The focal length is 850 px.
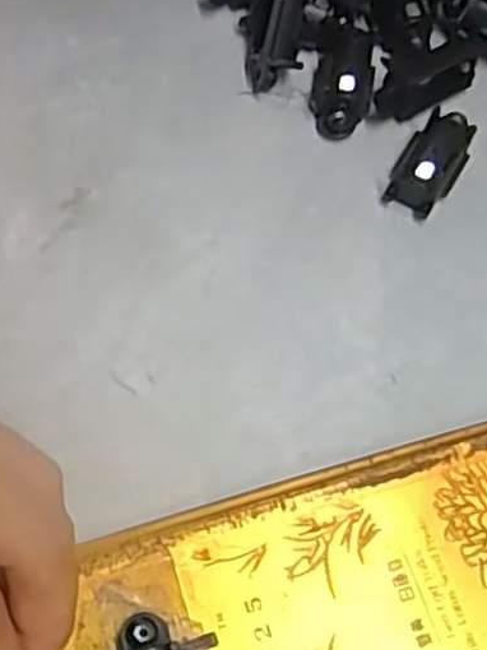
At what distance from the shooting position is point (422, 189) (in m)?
0.265

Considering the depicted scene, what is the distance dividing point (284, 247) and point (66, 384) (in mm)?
77

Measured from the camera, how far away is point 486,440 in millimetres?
228

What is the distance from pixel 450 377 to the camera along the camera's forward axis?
248 millimetres

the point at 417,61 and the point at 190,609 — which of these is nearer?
the point at 190,609

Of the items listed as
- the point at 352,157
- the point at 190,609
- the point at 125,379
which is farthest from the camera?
the point at 352,157

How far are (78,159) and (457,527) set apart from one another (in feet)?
0.514

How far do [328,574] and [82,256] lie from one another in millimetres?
117

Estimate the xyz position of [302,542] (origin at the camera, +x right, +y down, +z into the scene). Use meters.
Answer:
(0.015, 0.055, 0.214)

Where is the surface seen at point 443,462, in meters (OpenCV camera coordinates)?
(0.051, 0.036, 0.225)

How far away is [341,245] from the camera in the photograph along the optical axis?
0.860 ft

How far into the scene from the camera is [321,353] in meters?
0.248

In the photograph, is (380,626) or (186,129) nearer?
(380,626)

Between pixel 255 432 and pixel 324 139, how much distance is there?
9.9 cm

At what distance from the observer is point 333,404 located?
24.3 cm

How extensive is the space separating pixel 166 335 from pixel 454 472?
87mm

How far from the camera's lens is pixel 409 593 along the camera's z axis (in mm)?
210

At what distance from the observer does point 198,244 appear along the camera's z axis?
261mm

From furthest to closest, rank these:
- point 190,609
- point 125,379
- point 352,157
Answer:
1. point 352,157
2. point 125,379
3. point 190,609

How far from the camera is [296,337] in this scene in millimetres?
250

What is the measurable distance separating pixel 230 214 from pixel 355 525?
10.4cm

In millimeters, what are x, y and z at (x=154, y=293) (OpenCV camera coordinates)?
(-27, -9, 253)

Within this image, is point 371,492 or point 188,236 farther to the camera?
point 188,236
